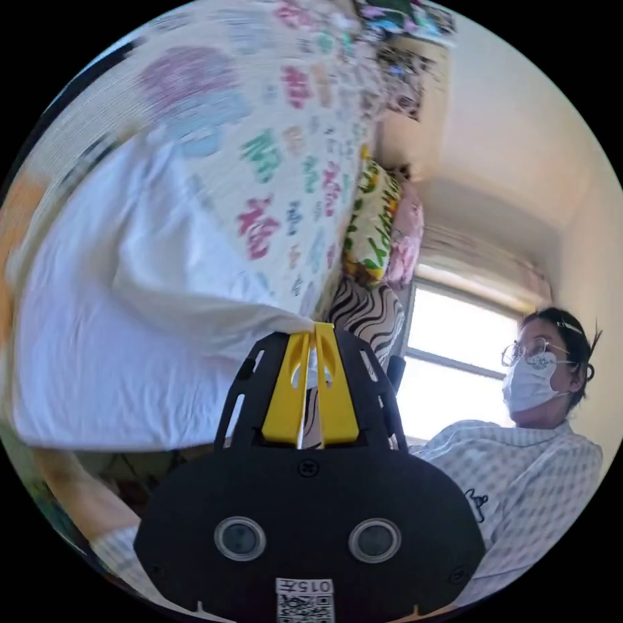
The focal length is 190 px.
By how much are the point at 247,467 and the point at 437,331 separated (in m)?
2.200

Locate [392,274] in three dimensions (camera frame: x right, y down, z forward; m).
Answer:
(0.666, -0.310, 1.467)

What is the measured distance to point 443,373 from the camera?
61.73 inches

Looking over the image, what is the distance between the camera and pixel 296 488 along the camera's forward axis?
3.9 cm

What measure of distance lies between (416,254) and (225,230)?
5.174 feet

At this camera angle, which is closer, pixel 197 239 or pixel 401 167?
pixel 197 239

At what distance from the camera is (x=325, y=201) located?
0.678 m

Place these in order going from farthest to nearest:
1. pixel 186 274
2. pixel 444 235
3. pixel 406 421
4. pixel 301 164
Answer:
pixel 444 235, pixel 406 421, pixel 301 164, pixel 186 274

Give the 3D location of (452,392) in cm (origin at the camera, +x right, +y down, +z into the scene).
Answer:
(140.8, 79.2, 146.9)

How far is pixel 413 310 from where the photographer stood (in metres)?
1.864

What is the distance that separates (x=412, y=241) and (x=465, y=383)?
1503mm

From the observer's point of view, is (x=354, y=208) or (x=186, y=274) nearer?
(x=186, y=274)

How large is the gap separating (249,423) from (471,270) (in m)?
2.386

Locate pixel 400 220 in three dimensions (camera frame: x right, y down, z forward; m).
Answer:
(0.693, -0.724, 1.310)

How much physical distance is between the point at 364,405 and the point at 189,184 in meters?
0.327

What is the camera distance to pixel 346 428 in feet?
0.198

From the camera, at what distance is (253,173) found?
310mm

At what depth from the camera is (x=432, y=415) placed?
1428mm

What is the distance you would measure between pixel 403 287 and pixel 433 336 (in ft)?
2.079

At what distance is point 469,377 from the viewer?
58.28 inches

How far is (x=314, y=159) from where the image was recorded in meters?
0.501

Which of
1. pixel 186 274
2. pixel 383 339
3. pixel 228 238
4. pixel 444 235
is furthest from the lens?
pixel 444 235
